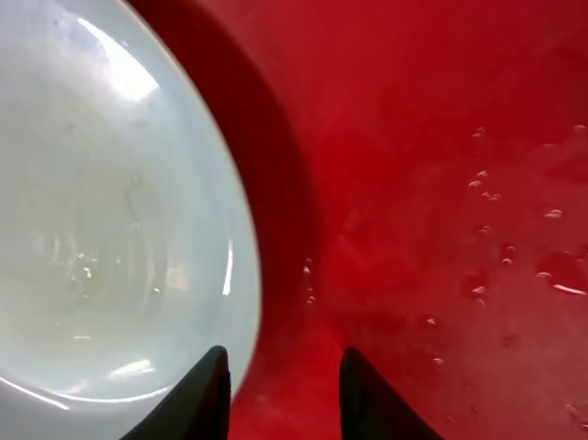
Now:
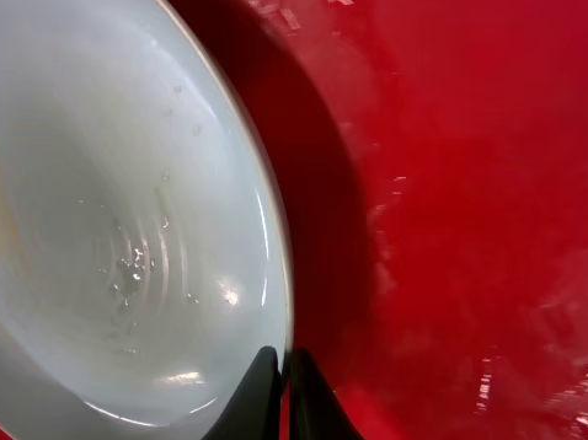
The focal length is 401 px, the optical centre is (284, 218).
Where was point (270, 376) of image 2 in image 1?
on the gripper
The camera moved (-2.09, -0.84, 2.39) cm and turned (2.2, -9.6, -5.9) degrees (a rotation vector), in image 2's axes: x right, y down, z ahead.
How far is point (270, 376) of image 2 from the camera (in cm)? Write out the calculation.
In image 1: it moves with the camera, so can't triangulate
Depth by eye ≈ 7.5 cm
